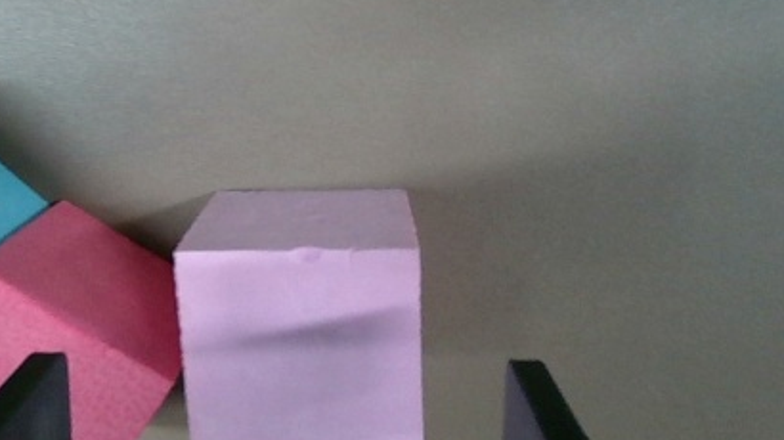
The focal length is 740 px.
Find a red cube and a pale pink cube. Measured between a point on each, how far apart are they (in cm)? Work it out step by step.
Red cube: pixel (109, 347), depth ≈ 19.4 cm
Pale pink cube: pixel (299, 326), depth ≈ 19.1 cm
Gap in the image plane ≈ 5.0 cm
Depth gap = 19.4 - 19.1 = 0.3 cm
Distance = √(gap in the image plane² + depth gap²) = √(5.0² + 0.3²) = 5.0 cm
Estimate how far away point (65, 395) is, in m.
0.15
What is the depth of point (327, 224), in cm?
20.8
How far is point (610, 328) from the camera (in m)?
0.25
